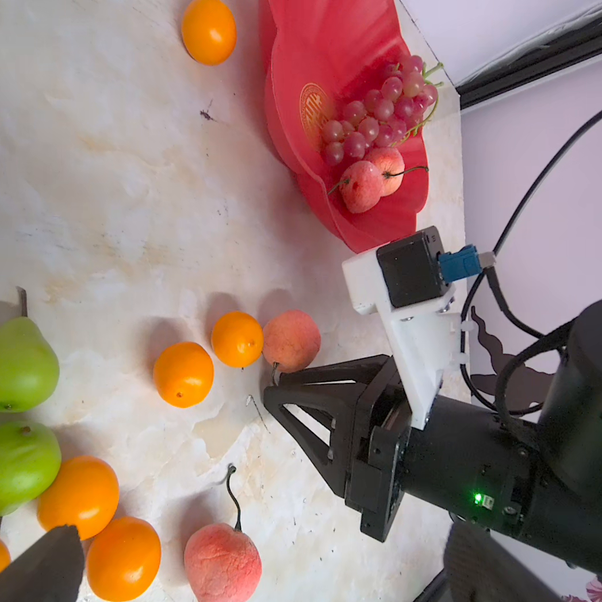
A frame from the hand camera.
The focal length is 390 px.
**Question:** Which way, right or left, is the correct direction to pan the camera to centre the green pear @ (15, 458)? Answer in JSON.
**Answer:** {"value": "left"}

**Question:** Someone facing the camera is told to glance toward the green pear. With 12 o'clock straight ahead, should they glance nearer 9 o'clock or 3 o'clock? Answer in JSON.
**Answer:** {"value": "3 o'clock"}

